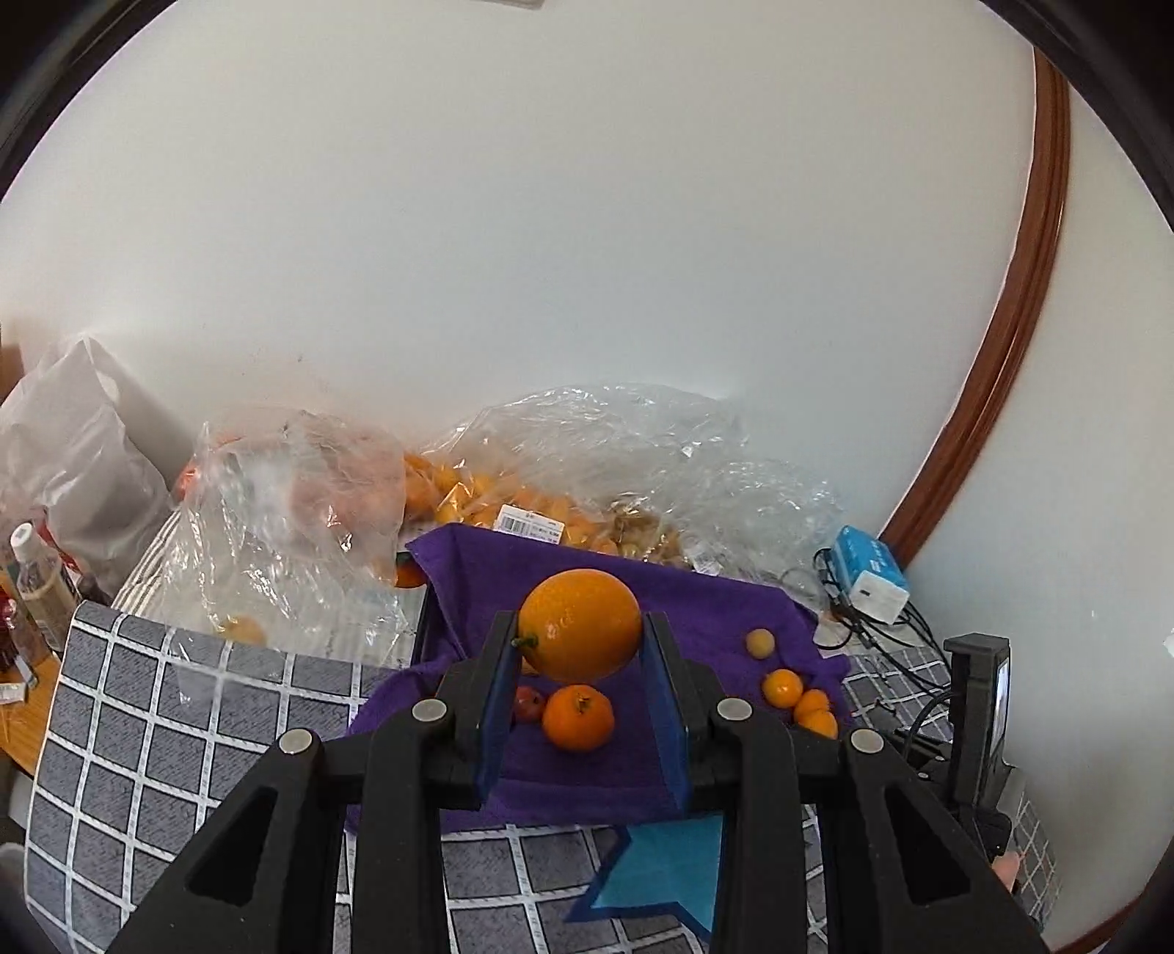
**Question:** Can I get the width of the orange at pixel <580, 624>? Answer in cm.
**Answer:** 3.2

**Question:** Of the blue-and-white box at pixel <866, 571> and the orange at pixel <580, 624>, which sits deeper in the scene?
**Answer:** blue-and-white box

